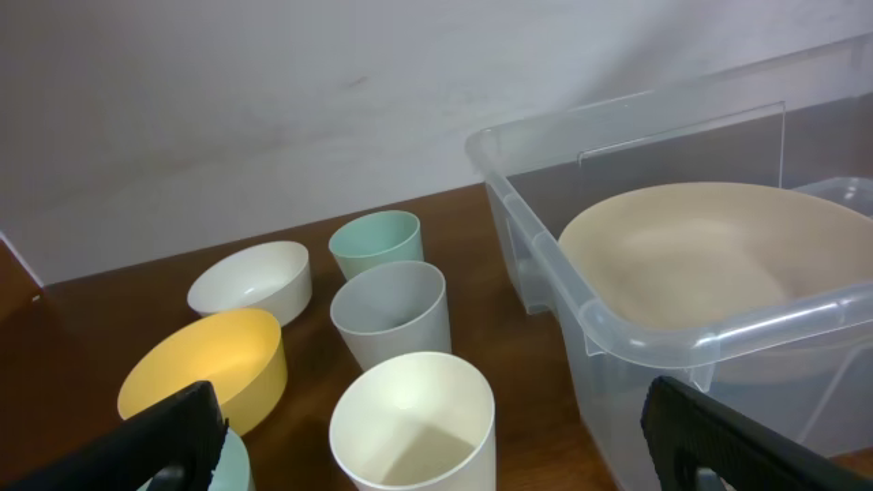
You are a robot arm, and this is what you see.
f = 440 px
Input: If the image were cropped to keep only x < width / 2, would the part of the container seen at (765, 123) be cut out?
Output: yes
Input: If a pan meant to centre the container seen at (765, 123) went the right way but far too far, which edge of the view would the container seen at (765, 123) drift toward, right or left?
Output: left
